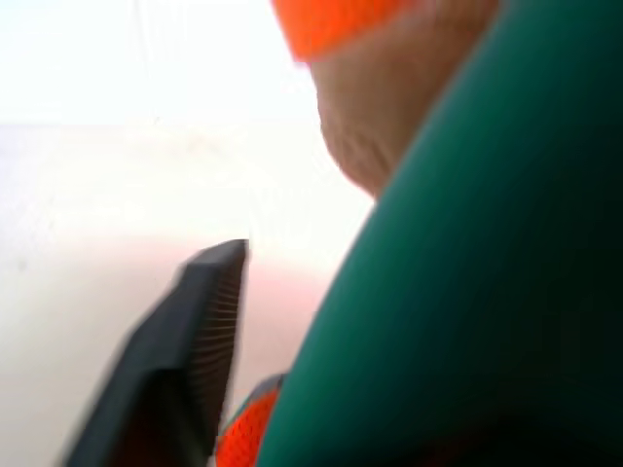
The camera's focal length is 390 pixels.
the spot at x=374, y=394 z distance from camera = 2.3 inches
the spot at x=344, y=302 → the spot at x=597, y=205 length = 1.8 inches
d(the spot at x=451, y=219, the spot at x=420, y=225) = 0.2 inches
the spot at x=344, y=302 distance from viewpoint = 2.9 inches
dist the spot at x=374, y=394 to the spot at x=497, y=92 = 2.0 inches
